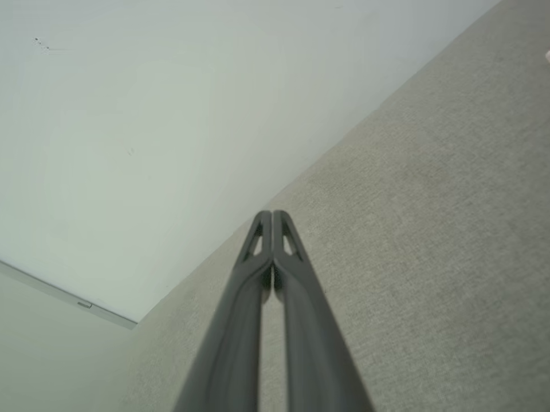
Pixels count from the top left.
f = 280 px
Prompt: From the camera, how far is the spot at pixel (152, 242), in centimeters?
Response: The camera is 80.1cm from the spot at pixel (152, 242).

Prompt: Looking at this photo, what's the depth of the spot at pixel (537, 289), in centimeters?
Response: The camera is 14.5cm from the spot at pixel (537, 289).

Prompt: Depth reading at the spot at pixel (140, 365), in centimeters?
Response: Around 45.7cm.

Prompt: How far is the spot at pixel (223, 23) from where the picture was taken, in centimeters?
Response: The camera is 51.1cm from the spot at pixel (223, 23).

